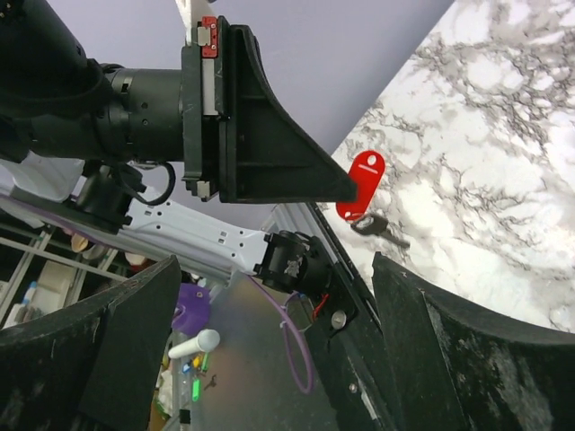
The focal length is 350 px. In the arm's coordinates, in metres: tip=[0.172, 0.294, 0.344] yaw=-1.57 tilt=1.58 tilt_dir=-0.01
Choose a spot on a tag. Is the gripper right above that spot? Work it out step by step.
Tag: at (368, 166)
Going straight down, the gripper lands at: (556, 396)
Gap right in the image ≈ 0.019 m, after correcting for the viewing angle (in raw pixels, the point is left of the landing spot)
Gap up in the image ≈ 0.091 m
Image right, in the arm's axes = (cos(yaw), sin(yaw)) = (cos(-1.57), sin(-1.57)) = (0.001, -1.000)
Image up, in the arm's axes = (-sin(yaw), cos(yaw)) = (1.000, 0.001)
Move = gap right × image right + gap up × image up = 0.019 × (0.001, -1.000) + 0.091 × (1.000, 0.001) = (0.091, -0.019) m
Goal = tip + move = (0.172, 0.294) + (0.091, -0.019) = (0.263, 0.275) m
Length of the move = √(0.091² + (-0.019)²) = 0.093 m
Lined up (within 0.02 m)? 0.093 ≥ 0.02, so no
